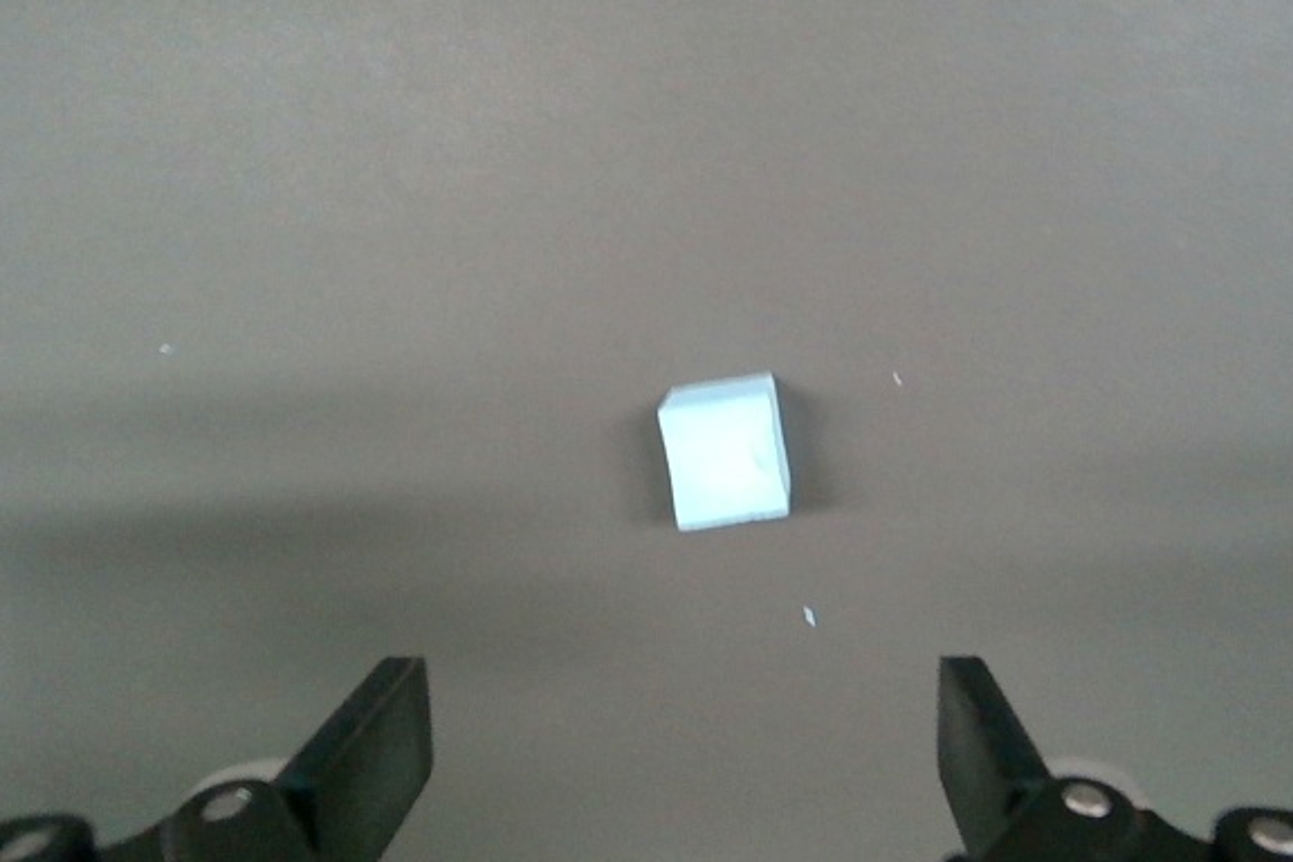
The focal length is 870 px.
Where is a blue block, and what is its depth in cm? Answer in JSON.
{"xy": [721, 427], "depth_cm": 43.9}
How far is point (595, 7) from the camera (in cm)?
45.9
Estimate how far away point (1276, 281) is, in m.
0.463
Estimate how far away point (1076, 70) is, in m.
0.450
